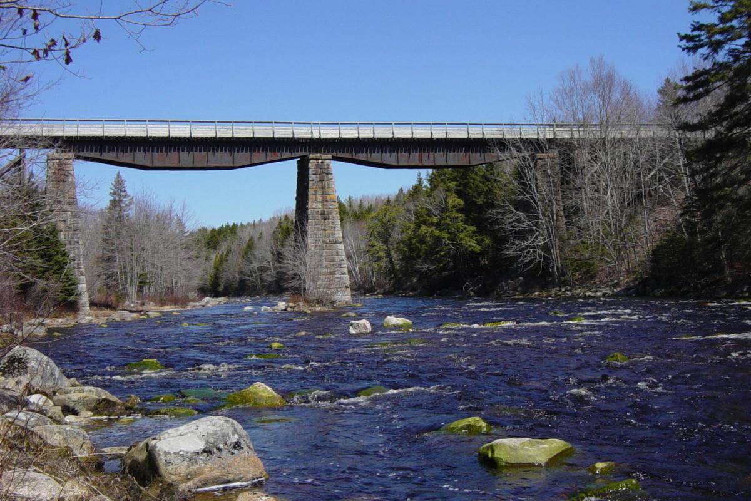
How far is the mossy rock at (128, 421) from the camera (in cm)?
1028.1
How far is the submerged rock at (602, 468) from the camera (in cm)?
708.2
